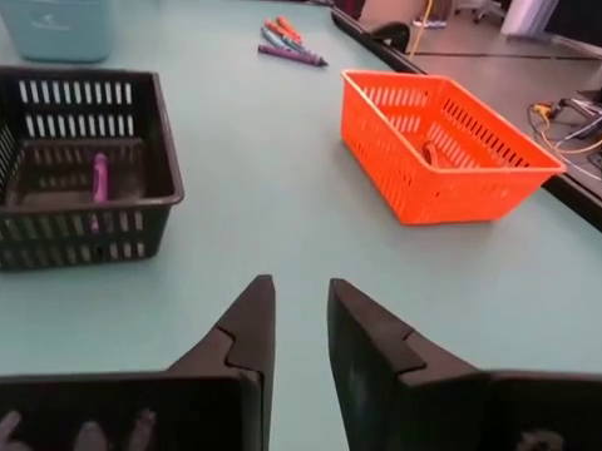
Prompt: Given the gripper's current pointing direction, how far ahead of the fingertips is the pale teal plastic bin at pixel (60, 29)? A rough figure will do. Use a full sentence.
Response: Ignoring sideways offset, the pale teal plastic bin at pixel (60, 29) is ahead of the fingertips along the approach axis by 13 inches.

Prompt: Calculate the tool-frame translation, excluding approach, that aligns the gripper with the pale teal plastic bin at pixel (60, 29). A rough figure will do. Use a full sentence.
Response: The in-plane displacement from the gripper axis to the pale teal plastic bin at pixel (60, 29) amounts to 8 inches left and 4 inches up.

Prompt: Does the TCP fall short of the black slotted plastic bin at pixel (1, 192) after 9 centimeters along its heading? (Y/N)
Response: Y

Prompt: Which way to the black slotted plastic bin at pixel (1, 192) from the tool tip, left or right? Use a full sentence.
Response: The side of the gripper that the black slotted plastic bin at pixel (1, 192) is on is the left.

